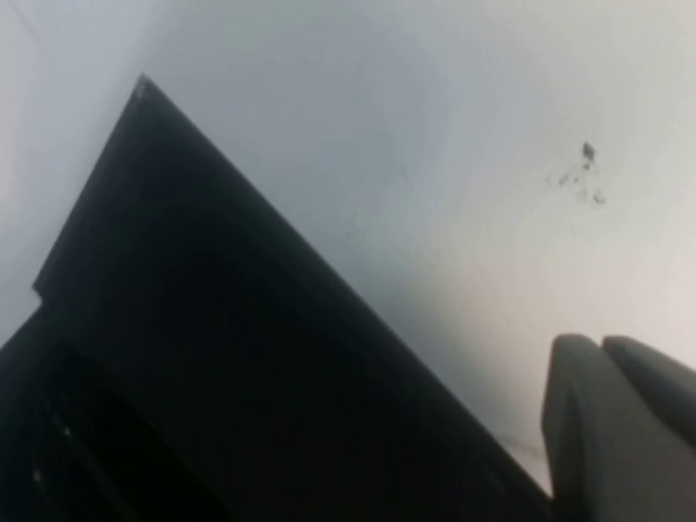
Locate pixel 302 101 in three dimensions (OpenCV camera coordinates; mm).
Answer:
(-12, -49, 185)

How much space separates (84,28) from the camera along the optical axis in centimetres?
19.2

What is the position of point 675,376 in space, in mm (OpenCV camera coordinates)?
(50, 15, 101)

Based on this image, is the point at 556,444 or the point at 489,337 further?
the point at 489,337

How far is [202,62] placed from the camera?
0.611 feet

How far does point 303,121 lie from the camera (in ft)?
0.609

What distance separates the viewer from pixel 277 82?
0.611 feet

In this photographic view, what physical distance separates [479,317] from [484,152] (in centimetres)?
4.4

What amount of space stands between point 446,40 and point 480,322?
7.6 centimetres

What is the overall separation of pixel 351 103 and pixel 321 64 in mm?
13

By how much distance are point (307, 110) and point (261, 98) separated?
0.54 inches

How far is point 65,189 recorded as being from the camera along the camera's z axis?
0.202 meters

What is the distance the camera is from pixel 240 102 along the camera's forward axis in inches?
7.44

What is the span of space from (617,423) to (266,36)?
0.461 feet

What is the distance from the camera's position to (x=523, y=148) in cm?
17.4

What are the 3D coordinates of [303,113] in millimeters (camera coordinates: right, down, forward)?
(-12, -45, 186)

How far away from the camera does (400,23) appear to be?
0.177 m

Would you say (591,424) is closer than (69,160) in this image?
Yes

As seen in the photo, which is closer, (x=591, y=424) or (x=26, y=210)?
(x=591, y=424)

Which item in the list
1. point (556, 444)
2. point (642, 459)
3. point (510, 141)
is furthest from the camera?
point (510, 141)

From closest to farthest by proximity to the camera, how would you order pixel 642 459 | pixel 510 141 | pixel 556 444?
1. pixel 642 459
2. pixel 556 444
3. pixel 510 141

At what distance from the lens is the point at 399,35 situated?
0.583ft
